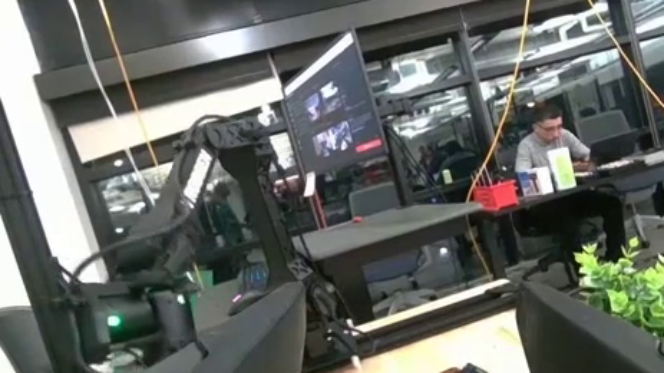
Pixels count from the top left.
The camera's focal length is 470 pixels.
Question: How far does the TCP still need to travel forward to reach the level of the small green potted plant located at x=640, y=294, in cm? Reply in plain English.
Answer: That'd be 22.4 centimetres.

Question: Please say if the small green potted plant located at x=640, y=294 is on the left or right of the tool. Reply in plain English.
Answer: Right, judging by the image.

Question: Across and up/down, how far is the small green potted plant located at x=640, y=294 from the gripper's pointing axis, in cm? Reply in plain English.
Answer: It's 19.3 centimetres to the right and 12.7 centimetres down.

